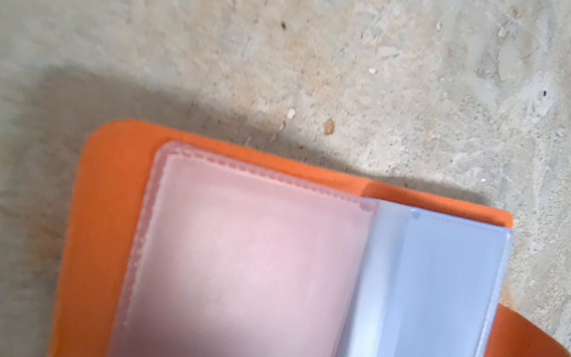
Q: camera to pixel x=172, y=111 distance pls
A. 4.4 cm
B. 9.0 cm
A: B. 9.0 cm
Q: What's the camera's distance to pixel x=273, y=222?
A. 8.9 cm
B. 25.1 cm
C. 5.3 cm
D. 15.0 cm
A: A. 8.9 cm
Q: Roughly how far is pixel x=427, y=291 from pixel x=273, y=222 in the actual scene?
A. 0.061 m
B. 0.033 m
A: A. 0.061 m
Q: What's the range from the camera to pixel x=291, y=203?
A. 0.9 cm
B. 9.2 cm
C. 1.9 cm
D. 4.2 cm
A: B. 9.2 cm
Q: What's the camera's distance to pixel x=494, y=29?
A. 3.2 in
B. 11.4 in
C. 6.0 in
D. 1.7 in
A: C. 6.0 in
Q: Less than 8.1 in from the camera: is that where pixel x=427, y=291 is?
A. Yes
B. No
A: A. Yes
